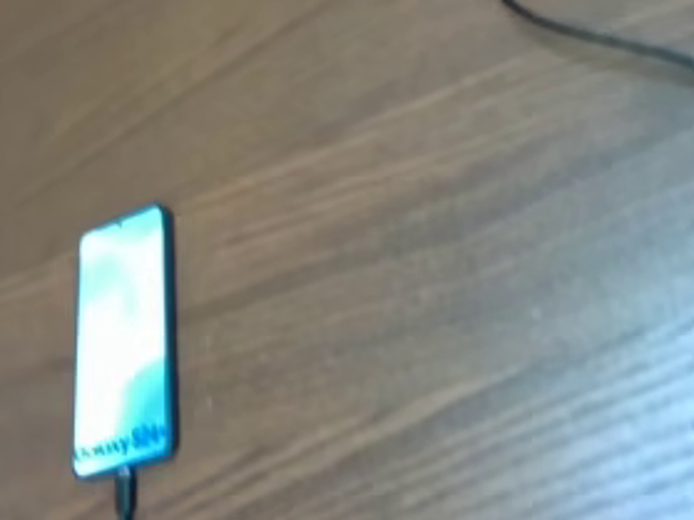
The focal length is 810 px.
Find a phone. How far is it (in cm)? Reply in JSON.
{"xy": [128, 406], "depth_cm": 47.8}
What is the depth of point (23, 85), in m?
0.667
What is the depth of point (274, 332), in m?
0.459
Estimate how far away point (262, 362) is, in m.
0.455
